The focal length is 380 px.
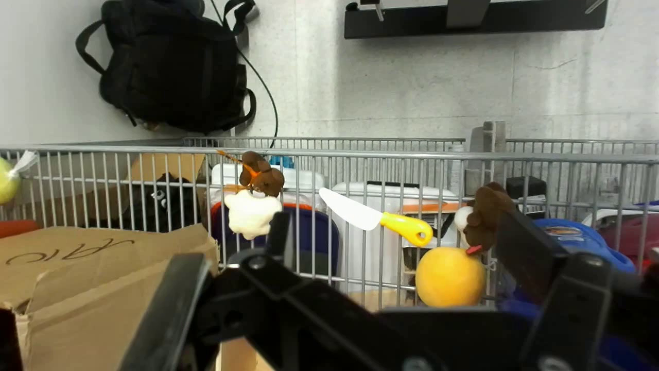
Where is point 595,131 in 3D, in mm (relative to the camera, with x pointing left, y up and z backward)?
(-687, 138, -973)

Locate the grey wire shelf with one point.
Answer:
(392, 153)

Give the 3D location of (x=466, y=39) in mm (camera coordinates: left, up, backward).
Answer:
(-375, 398, -1030)

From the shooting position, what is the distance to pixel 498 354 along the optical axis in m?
0.086

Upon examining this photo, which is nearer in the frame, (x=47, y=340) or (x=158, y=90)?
(x=47, y=340)

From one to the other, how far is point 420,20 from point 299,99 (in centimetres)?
41.3

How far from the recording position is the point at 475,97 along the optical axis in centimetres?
104.3

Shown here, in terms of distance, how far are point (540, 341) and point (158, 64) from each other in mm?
971

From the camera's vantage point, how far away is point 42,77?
2.591 feet

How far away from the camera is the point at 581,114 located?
978mm

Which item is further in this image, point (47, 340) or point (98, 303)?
point (98, 303)

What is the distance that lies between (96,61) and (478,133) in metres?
0.921

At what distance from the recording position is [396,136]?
1109mm

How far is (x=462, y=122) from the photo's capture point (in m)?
1.061

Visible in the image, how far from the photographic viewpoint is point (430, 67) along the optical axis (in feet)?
3.491

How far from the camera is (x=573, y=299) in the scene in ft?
0.315

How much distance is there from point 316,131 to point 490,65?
0.522m

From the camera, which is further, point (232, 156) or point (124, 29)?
point (124, 29)
